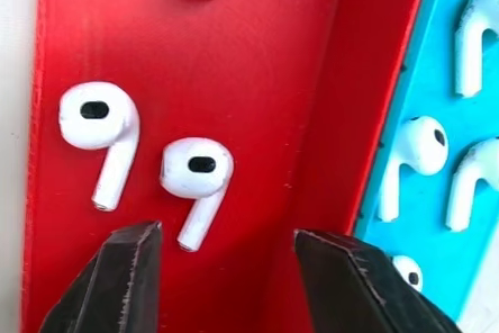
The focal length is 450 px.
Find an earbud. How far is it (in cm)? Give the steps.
Location: (194, 181)
Edge pixels: (189, 251), (200, 138)
Apparent size = sqrt((200 - 189)^2 + (251 - 138)^2) = 114 px
Actual size ≈ 3.0 cm
Depth = focal length * actual size / apparent size = 450 * 3.0 / 114 = 11.8 cm
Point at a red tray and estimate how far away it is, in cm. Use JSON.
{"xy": [71, 11], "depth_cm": 9.9}
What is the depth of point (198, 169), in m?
0.109
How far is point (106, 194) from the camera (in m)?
0.107
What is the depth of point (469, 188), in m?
0.129
